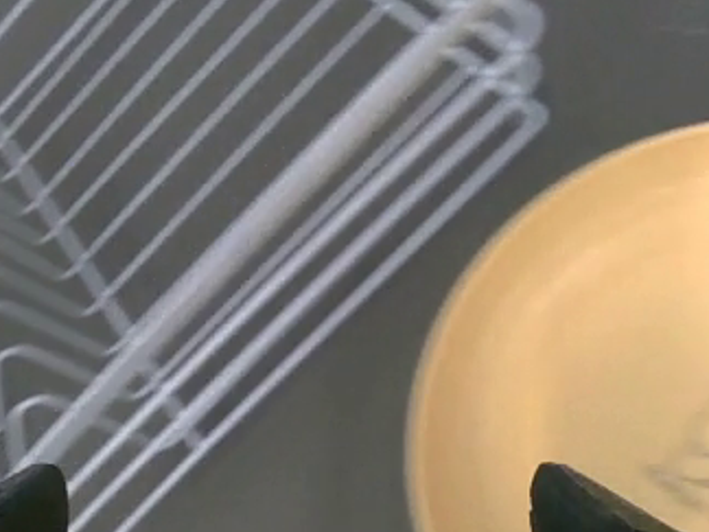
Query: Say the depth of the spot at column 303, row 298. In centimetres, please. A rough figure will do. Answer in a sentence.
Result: I'd say 38 cm.
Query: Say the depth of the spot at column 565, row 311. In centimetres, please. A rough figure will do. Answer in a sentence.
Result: I'd say 30 cm.
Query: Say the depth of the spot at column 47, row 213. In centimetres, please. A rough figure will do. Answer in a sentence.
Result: I'd say 48 cm.
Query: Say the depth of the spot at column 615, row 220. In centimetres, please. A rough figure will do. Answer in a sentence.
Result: I'd say 30 cm.
